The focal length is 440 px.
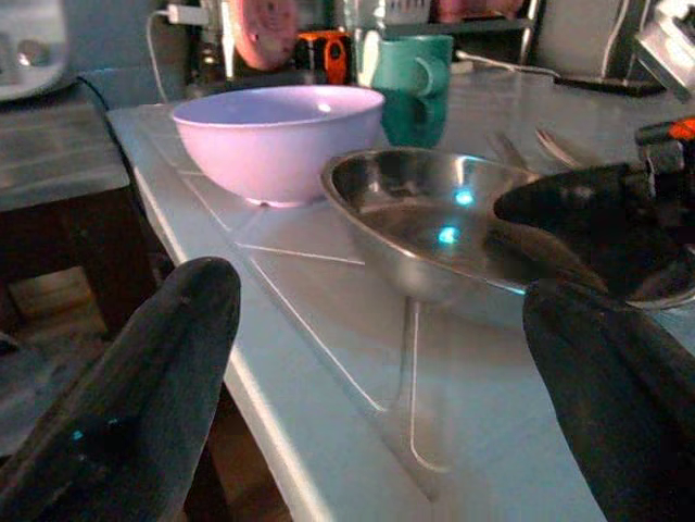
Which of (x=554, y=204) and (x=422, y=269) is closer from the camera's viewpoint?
(x=422, y=269)

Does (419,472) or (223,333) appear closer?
(223,333)

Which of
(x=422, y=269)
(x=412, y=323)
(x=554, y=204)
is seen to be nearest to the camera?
(x=422, y=269)

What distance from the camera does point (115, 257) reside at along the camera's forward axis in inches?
17.22

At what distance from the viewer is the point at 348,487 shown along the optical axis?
12.5 centimetres

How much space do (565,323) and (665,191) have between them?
0.16 m

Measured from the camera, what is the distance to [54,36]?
649 millimetres

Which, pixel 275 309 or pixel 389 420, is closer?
pixel 389 420

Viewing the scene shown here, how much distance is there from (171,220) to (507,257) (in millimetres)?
217

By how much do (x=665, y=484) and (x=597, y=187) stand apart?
0.19 metres

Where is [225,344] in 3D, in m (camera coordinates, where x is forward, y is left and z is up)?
(0.089, 0.025, -0.017)

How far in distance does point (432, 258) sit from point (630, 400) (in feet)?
0.30

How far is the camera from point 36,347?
33.51 inches

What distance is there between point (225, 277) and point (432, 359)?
0.336 feet

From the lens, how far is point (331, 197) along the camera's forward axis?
7.40 inches

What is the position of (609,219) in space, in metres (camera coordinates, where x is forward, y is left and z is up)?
(0.218, -0.129, 0.021)

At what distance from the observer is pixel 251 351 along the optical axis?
178mm

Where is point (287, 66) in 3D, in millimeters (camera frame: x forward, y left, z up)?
(714, 103, 315)

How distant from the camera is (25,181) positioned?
37.2cm

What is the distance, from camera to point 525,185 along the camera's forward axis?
0.25 metres

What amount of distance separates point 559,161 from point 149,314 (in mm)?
358

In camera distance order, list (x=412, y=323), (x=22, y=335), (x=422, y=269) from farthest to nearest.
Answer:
(x=22, y=335)
(x=412, y=323)
(x=422, y=269)

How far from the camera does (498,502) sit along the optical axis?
0.386 ft
